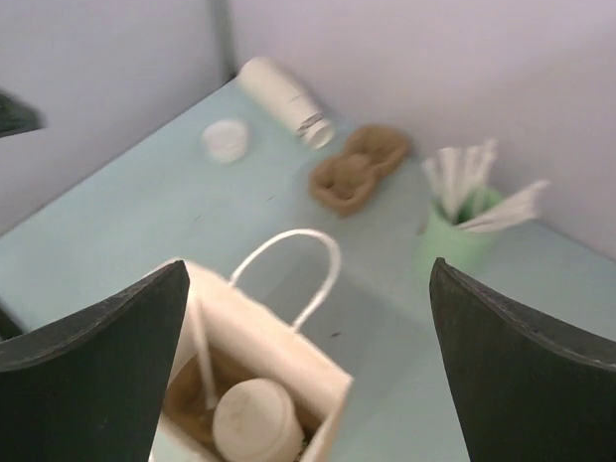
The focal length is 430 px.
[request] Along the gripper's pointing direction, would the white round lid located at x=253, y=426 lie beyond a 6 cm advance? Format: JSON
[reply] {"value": false}
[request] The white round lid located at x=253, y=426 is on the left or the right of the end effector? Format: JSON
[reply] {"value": "left"}
